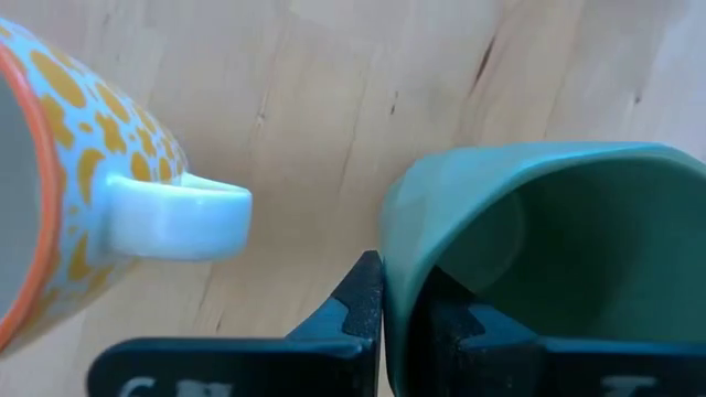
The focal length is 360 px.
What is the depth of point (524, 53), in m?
0.18
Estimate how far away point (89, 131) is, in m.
0.07
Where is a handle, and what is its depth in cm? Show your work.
Pixel: (182, 222)
Edge pixels: (109, 216), (249, 216)
Apparent size = 249 - 109 = 140 px
Real size ~ 3.3 cm
Distance = focal length * real size / apparent size = 360 * 3.3 / 140 = 8.5 cm
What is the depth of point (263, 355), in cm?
3.5
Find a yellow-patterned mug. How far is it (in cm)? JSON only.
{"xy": [106, 204], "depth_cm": 7.5}
